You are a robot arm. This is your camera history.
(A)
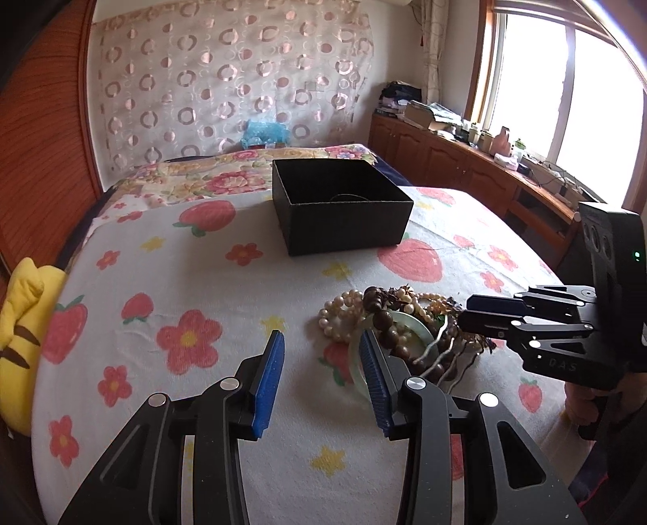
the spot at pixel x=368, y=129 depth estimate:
201 centimetres
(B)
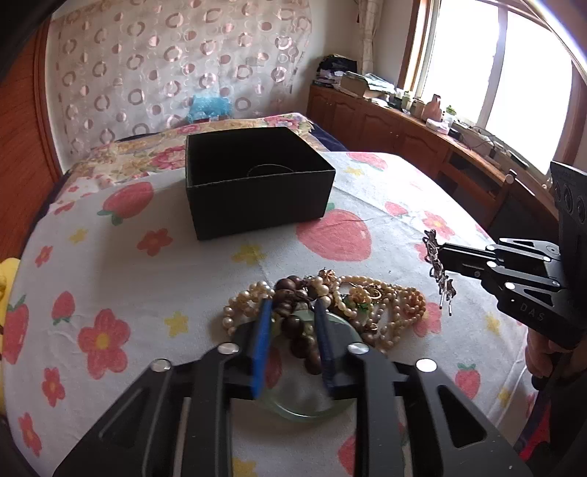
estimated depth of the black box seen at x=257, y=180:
17 centimetres
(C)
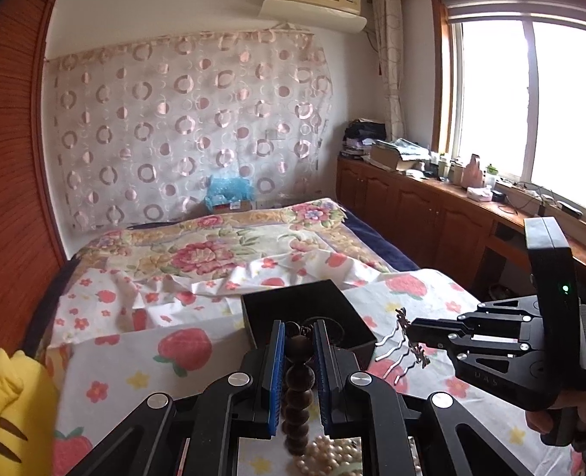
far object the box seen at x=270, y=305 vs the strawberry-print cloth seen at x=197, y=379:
The box
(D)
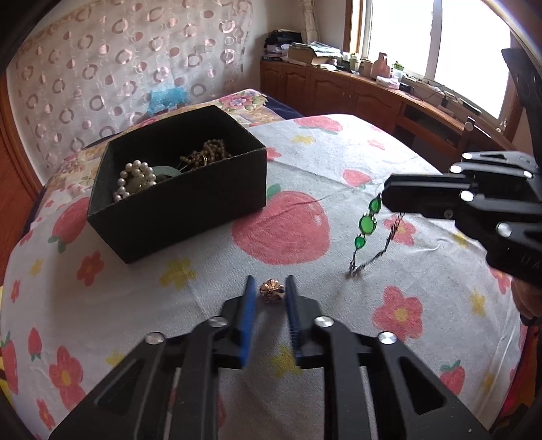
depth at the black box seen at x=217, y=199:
14 centimetres
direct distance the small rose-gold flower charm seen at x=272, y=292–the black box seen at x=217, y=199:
7 centimetres
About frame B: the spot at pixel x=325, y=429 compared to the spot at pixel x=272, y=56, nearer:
The spot at pixel x=325, y=429
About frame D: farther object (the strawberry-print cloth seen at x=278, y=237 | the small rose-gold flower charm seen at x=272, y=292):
The strawberry-print cloth
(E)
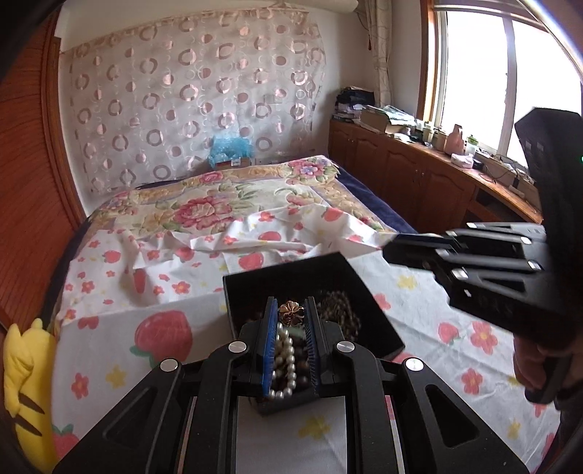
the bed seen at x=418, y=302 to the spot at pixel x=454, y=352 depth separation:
6 centimetres
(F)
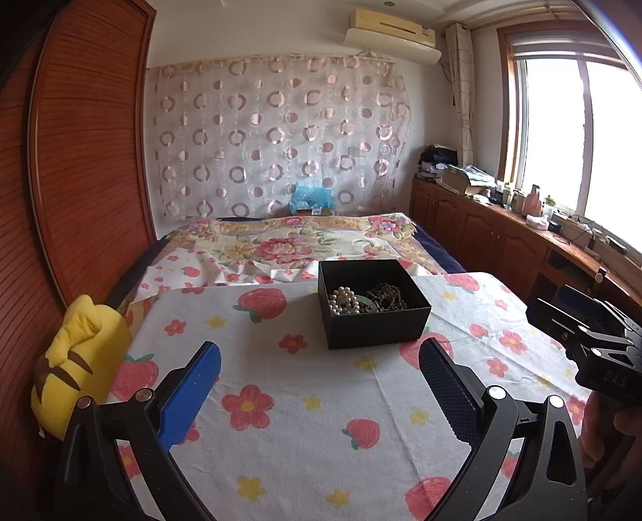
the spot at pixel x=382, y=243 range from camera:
127 centimetres
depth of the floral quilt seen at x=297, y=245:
122 centimetres
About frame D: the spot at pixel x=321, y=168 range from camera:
21 centimetres
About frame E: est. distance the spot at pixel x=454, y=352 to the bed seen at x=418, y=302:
8 centimetres
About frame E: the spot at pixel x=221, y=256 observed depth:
69 centimetres
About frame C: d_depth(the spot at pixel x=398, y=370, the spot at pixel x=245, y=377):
21 centimetres
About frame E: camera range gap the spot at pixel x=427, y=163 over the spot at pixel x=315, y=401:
98 centimetres
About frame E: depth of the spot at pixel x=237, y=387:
6 centimetres
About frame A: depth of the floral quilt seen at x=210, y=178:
102 centimetres
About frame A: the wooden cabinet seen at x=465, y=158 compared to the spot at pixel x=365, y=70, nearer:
The wooden cabinet seen at x=465, y=158
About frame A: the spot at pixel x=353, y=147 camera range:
135 centimetres
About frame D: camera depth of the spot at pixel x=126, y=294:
12 centimetres
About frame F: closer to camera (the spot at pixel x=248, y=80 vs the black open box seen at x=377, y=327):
The black open box seen at x=377, y=327
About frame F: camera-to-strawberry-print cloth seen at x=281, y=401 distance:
23 centimetres
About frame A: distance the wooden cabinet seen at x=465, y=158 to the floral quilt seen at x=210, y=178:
144 centimetres
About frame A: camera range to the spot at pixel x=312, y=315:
19 centimetres
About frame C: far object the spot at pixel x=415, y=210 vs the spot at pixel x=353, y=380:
The spot at pixel x=415, y=210
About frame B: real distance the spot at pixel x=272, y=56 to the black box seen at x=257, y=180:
206 centimetres
